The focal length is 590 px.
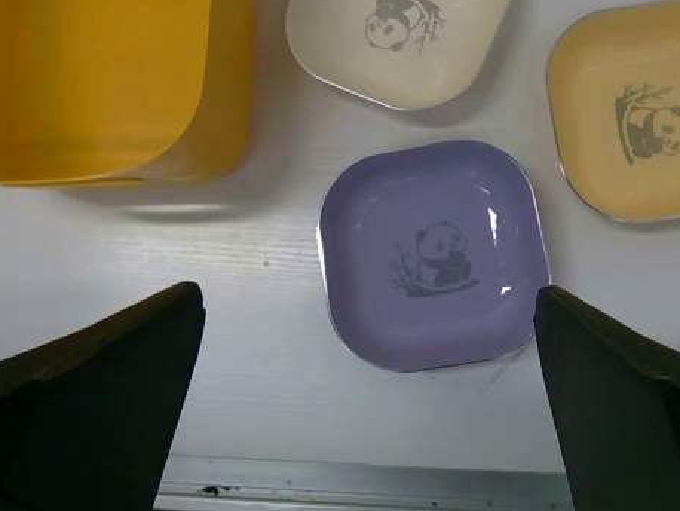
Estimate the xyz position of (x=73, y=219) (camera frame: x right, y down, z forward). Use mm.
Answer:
(-201, -28, 455)

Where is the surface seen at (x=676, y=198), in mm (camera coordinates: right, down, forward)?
(229, -39, 376)

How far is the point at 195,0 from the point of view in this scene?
1.471 feet

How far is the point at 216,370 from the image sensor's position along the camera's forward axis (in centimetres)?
42.8

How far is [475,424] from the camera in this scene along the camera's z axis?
1.292 feet

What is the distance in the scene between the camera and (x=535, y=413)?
0.387 m

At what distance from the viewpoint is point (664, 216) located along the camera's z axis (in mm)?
369

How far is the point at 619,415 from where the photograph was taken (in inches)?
3.64

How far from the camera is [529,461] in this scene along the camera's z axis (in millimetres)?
386

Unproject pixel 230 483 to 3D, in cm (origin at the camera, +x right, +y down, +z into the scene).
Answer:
(-7.6, 15.9, 42.3)

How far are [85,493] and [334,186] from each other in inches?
12.30

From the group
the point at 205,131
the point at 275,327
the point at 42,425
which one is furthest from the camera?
the point at 275,327

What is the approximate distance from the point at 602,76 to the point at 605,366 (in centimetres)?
35.5

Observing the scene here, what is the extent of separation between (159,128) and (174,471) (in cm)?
25.0

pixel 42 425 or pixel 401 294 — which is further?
pixel 401 294

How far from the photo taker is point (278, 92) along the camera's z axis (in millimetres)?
435

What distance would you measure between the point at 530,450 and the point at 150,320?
0.333 m

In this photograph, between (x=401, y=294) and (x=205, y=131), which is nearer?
(x=205, y=131)

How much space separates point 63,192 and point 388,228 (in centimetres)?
25.1

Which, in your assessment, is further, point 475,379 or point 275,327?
point 275,327

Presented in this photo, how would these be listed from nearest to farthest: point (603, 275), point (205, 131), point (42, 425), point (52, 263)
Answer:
point (42, 425) → point (205, 131) → point (603, 275) → point (52, 263)

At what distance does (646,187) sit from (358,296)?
0.699 feet

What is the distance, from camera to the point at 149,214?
0.445 metres
